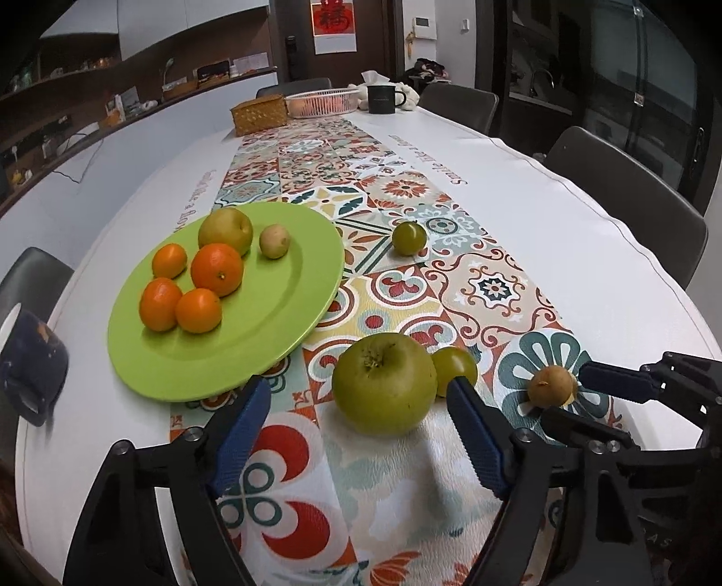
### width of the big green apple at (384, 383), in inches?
1.8

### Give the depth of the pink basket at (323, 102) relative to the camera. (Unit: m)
0.664

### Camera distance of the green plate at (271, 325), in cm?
17.0

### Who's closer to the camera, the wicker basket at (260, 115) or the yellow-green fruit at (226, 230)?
yellow-green fruit

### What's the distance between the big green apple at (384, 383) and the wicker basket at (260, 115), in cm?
83.2

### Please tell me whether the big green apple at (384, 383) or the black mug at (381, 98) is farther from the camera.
black mug

